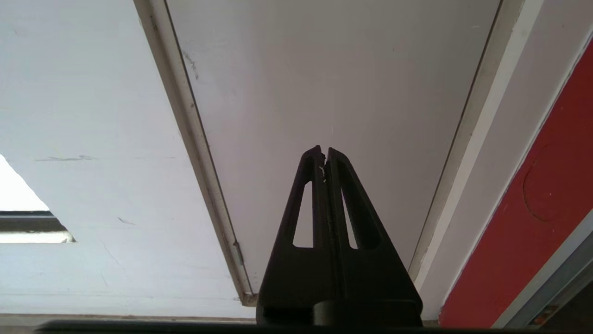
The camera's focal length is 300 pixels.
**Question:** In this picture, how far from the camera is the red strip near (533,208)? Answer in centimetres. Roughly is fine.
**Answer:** About 55 centimetres from the camera.

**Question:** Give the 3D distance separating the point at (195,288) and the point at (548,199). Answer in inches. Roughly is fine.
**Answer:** Roughly 38 inches in a straight line.

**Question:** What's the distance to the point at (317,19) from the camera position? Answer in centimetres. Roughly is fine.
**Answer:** The point at (317,19) sits about 47 centimetres away.

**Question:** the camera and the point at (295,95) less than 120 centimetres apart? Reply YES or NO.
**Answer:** YES

